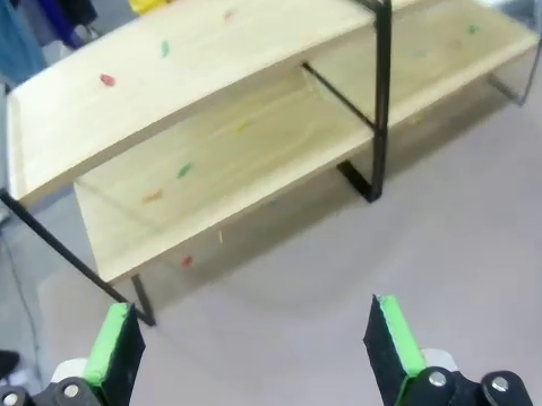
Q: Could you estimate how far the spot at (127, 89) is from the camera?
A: Approximately 37.5 centimetres.
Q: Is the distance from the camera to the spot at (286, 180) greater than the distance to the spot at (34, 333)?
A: No.
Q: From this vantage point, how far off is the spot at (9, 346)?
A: Approximately 155.7 centimetres.
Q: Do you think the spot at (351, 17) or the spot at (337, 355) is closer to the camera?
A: The spot at (351, 17).
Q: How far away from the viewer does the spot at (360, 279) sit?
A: Approximately 59.3 centimetres.
